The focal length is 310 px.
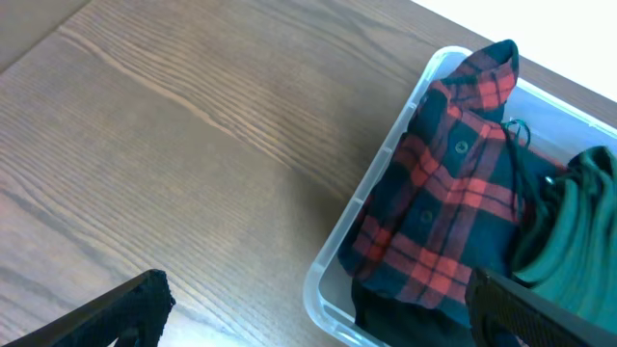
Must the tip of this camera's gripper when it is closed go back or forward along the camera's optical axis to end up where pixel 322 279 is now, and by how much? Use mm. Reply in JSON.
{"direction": "forward", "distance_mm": 134}

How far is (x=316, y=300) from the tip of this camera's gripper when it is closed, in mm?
122

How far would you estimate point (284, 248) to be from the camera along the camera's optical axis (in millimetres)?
349

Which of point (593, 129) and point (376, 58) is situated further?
point (376, 58)

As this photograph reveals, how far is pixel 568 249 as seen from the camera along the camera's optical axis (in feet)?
0.747

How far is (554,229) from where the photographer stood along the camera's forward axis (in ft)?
0.766

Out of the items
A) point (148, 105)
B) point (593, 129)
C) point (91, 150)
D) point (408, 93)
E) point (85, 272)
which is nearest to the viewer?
point (593, 129)

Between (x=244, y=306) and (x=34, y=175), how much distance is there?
278 mm

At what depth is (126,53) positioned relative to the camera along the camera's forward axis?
0.414 meters

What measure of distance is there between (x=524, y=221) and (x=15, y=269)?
18.90 inches

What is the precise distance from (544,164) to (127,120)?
446 mm

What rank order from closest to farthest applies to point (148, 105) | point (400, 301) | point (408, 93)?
point (400, 301) < point (148, 105) < point (408, 93)

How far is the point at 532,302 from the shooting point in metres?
0.066

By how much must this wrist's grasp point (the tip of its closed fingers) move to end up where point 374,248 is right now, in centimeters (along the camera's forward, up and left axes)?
(14.3, -2.2, -4.9)

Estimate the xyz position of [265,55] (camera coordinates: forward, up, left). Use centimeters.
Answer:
(43.6, 16.6, 6.3)

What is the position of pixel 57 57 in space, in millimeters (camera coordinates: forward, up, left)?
(403, 153, 330)

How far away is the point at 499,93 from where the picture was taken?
27.0cm

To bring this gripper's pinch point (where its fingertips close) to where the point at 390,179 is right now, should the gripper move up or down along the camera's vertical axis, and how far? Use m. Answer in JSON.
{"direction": "up", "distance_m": 0.030}

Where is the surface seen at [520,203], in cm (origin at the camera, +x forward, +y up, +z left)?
(25.5, -2.4, -17.2)

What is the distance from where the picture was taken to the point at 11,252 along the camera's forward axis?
320 mm

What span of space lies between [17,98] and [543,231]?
57.2 centimetres

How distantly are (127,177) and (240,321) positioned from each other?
0.205m

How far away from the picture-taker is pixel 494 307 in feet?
0.241

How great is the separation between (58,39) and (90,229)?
27.1 cm

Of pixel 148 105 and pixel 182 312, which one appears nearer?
pixel 182 312

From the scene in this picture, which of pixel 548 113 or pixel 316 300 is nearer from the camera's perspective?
pixel 316 300

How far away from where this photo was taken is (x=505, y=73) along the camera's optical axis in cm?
26.0
